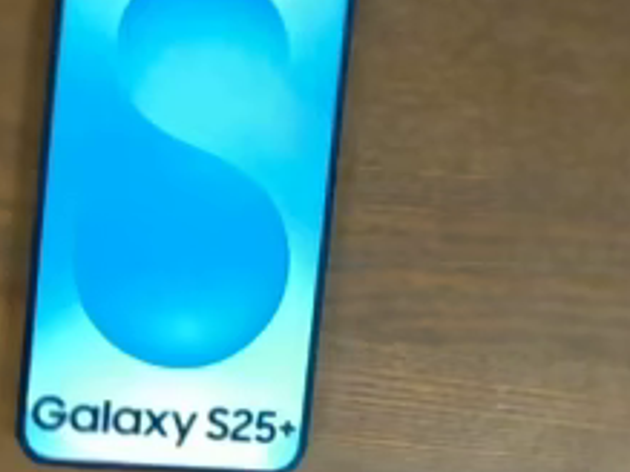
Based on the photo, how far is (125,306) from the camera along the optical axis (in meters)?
0.243

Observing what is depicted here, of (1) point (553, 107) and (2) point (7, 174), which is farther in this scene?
(1) point (553, 107)

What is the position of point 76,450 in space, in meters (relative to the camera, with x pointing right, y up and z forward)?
(-0.062, -0.056, 0.239)

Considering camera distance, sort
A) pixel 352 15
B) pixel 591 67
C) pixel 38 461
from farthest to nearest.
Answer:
pixel 591 67 → pixel 352 15 → pixel 38 461

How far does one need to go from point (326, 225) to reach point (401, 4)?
6.7cm

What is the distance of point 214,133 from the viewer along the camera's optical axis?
0.250 metres

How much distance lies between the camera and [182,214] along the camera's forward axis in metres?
0.247

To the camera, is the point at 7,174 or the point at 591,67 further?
the point at 591,67

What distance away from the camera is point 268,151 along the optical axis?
25.3 cm

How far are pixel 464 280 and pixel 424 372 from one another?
0.029 metres

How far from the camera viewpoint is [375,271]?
0.875ft

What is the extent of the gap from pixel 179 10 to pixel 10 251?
0.077 m

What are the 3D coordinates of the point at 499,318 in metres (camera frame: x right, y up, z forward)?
(0.054, -0.025, 0.276)

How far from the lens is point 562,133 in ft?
0.924

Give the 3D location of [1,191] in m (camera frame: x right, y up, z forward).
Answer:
(-0.081, 0.011, 0.242)

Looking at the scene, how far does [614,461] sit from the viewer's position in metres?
0.285

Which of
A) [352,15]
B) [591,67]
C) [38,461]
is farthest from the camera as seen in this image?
[591,67]

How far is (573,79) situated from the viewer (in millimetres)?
283

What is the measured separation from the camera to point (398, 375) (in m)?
0.268

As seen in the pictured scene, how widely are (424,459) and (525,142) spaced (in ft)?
0.320

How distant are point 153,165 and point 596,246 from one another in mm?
135

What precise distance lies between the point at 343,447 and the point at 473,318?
0.176 feet

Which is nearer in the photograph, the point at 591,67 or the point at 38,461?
the point at 38,461
